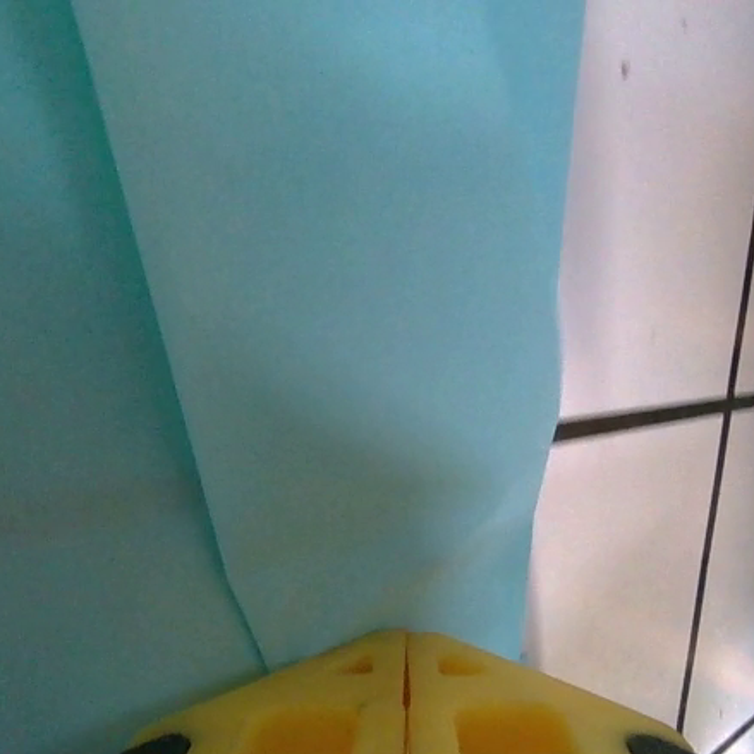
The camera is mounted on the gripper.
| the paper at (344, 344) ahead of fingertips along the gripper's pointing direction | 0.7 centimeters |
